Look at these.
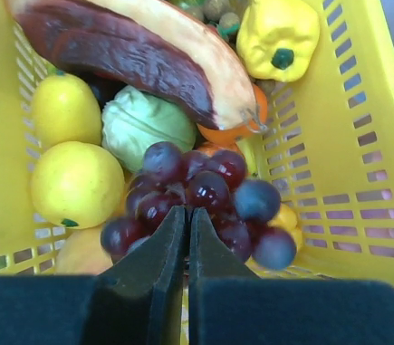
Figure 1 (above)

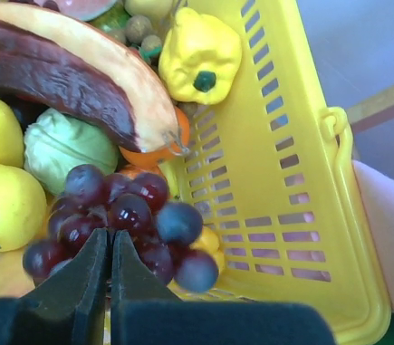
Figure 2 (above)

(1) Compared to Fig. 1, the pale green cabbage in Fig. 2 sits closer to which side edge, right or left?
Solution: left
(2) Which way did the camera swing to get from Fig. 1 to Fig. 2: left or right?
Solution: right
